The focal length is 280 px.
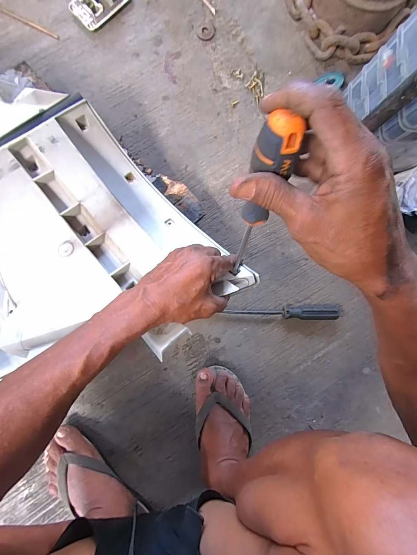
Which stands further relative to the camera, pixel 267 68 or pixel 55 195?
pixel 267 68

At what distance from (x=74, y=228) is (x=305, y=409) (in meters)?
0.530

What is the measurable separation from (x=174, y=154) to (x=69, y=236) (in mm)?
262

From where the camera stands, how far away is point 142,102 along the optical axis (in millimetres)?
532

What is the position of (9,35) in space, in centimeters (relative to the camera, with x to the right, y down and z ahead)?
(-36.4, -44.4, 50.8)

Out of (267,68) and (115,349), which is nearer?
(115,349)

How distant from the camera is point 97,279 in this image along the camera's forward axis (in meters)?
0.389

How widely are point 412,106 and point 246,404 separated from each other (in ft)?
1.686

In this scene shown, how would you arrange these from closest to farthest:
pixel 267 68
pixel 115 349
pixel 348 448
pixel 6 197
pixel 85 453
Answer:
pixel 348 448 < pixel 115 349 < pixel 6 197 < pixel 85 453 < pixel 267 68

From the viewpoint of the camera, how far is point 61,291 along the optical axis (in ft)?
1.275

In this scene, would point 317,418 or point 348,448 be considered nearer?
point 348,448

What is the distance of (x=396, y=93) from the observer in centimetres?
34.0

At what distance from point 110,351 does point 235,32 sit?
2.030 ft

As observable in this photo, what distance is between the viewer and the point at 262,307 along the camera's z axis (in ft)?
1.794

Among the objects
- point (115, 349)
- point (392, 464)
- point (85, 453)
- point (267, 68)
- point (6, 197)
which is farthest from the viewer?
point (267, 68)

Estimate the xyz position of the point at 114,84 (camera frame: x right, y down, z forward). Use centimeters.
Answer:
(-17.9, -36.7, 52.8)

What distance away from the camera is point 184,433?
526mm

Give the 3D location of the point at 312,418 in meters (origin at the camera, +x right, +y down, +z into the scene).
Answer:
(0.204, 0.277, 0.544)

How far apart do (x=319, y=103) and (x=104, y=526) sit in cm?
51.7

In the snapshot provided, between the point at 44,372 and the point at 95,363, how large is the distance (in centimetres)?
4.3

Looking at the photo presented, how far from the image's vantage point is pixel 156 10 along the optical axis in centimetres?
53.2

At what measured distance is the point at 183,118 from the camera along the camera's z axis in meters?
0.536

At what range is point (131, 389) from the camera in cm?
52.6
